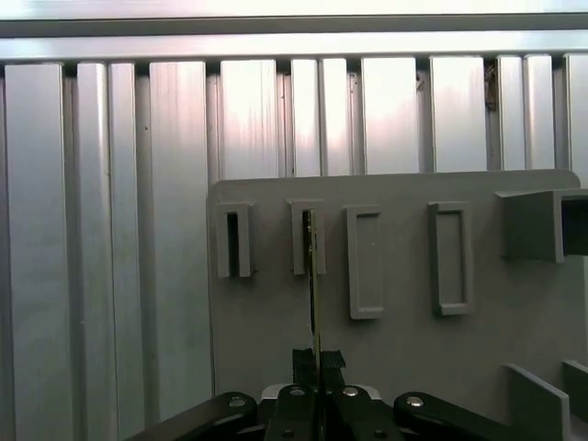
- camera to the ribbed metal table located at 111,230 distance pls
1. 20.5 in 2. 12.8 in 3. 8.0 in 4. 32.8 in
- 3.
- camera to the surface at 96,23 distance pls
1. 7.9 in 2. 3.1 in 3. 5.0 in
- 1.
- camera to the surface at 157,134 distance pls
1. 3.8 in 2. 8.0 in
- 2.
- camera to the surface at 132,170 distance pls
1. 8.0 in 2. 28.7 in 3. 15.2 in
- 1.
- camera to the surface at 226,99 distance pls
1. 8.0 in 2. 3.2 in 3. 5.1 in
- 1.
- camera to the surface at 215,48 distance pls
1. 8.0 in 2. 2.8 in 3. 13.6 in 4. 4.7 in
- 1.
